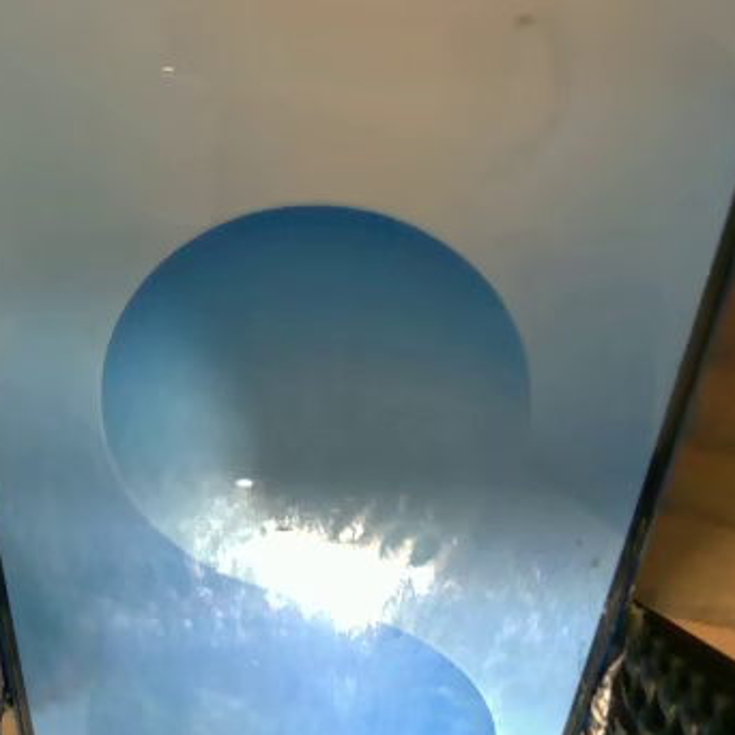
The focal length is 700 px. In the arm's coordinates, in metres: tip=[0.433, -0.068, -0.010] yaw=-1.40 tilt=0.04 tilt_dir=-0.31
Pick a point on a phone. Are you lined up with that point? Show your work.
Phone: pixel (336, 228)
Going straight down, the gripper lands at: (295, 634)
Error right in the picture ≈ 0.004 m
Error up in the picture ≈ 0.056 m
Picture right, in the arm's axes = (cos(yaw), sin(yaw)) = (cos(-1.40), sin(-1.40)) = (0.170, -0.985)
Picture up, in the arm's axes = (-sin(yaw), cos(yaw)) = (0.985, 0.170)
Move = error right × picture right + error up × picture up = 0.004 × (0.170, -0.985) + 0.056 × (0.985, 0.170) = (0.056, 0.006) m
New position = tip + move = (0.433, -0.068) + (0.056, 0.006) = (0.489, -0.062) m
Distance to move = √(0.056² + 0.006²) = 0.056 m
Lined up (within 0.02 m)? 0.056 ≥ 0.02, so no
